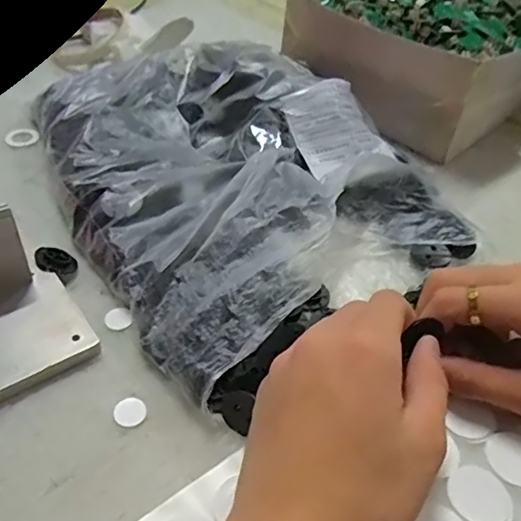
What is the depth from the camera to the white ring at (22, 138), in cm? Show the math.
Edge pixels: (4, 139), (39, 136)
Actual size parallel to the image plane: about 2.9 cm
Size in pixels = sqrt((39 - 4)^2 + (139 - 136)^2) = 35 px
Focal length: about 540 px
Depth = focal length * actual size / size in pixels = 540 * 2.9 / 35 = 44.7 cm
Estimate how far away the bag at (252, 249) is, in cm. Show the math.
Edge pixels: (42, 92), (264, 376)
Actual size parallel to the image plane: about 26.4 cm
Size in pixels = sqrt((264 - 42)^2 + (376 - 92)^2) = 360 px
Depth = focal length * actual size / size in pixels = 540 * 26.4 / 360 = 39.6 cm
